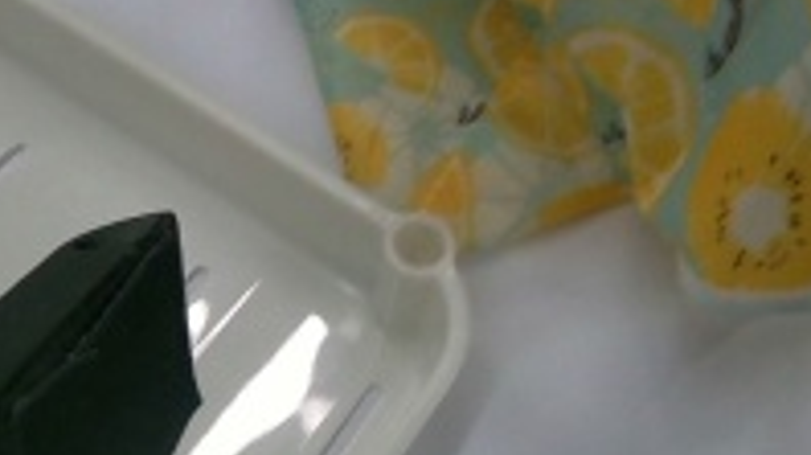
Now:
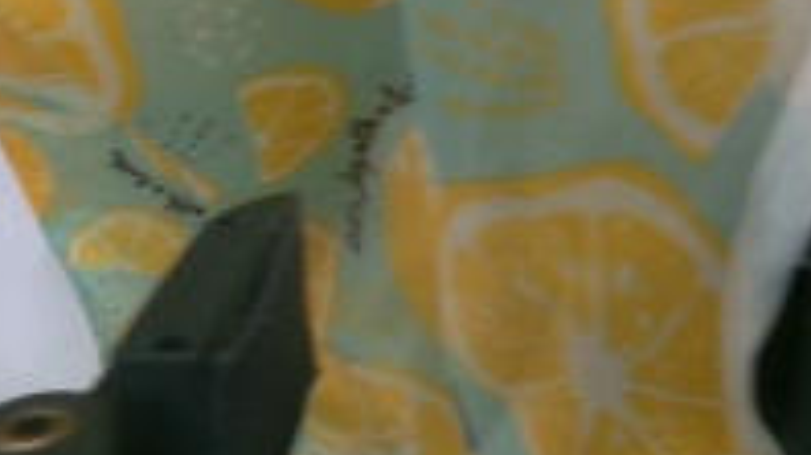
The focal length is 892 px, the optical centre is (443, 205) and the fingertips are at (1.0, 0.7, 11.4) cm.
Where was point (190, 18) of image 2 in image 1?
out of view
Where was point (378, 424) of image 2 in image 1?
[563, 135]
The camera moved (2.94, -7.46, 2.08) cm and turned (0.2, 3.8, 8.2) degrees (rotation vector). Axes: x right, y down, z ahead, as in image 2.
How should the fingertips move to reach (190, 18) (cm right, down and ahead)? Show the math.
Match in image 1: out of view, so can't triangulate
Depth ≈ 14.2 cm
Right of the camera = (x - centre x) × depth / focal length = (190 - 443) × 14.2 / 892 = -4.0 cm
Down from the camera = (y - centre y) × depth / focal length = (18 - 205) × 14.2 / 892 = -3.0 cm
Offset = (right, down, depth) - fingertips = (-4.0, -3.0, 14.2) - (1.0, 0.7, 11.4) = (-5.0, -3.7, 2.8) cm
Would closing now pinch that exact spot? no
